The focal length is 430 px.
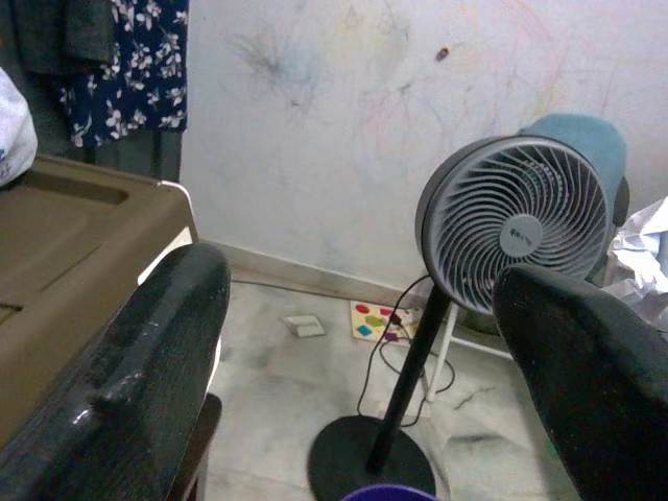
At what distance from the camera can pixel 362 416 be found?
3.355 feet

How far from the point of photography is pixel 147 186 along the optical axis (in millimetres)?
369

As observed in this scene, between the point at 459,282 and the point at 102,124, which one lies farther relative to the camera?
the point at 102,124

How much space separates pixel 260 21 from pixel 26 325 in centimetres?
118.9

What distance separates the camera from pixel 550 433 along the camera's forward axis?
0.08 meters

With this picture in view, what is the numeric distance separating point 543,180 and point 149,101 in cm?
89.1

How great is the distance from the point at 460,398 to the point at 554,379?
121.2cm

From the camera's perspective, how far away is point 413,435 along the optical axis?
1037mm

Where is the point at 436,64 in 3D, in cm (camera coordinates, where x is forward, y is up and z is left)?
(119.0, 52.8, -28.5)

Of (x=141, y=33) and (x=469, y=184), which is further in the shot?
(x=141, y=33)

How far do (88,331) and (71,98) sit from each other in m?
0.72

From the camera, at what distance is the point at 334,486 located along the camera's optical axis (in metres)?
0.87

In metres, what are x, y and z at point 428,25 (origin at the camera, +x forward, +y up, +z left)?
(1.155, 0.620, -0.255)

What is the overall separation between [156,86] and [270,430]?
85.2 cm

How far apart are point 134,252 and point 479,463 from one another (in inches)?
39.53

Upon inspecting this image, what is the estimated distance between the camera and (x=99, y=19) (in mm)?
673

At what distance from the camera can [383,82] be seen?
1220 mm

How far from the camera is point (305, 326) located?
129.5 cm

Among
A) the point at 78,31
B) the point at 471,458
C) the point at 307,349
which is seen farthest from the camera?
the point at 307,349

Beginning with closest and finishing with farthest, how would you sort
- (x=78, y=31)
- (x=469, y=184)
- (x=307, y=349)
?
(x=469, y=184) < (x=78, y=31) < (x=307, y=349)

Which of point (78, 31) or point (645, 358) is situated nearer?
point (645, 358)

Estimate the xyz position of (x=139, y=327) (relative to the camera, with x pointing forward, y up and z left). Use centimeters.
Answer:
(6.2, -1.1, 2.9)

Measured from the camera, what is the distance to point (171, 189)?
1.237 ft
